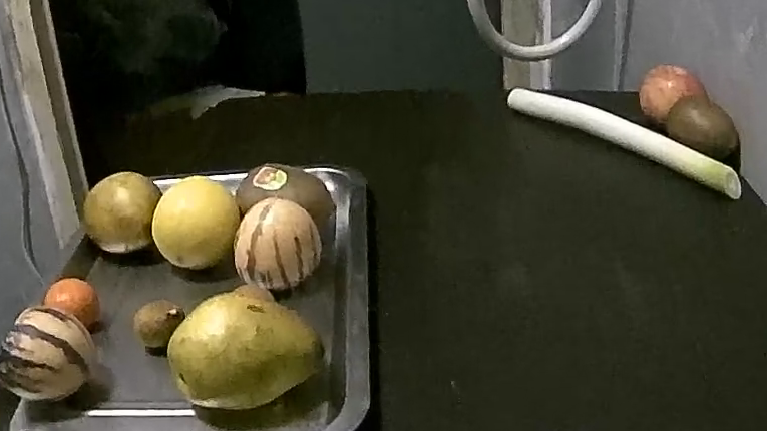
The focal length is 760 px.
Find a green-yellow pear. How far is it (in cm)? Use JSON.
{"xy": [246, 350], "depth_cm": 33.7}
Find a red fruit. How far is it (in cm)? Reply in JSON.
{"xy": [670, 89], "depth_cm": 58.7}
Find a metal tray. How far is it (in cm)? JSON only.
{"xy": [357, 269], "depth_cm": 44.2}
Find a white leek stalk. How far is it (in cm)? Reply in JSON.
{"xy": [626, 140], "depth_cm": 57.3}
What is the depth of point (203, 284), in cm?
47.6
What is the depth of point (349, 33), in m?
1.35
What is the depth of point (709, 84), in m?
0.60
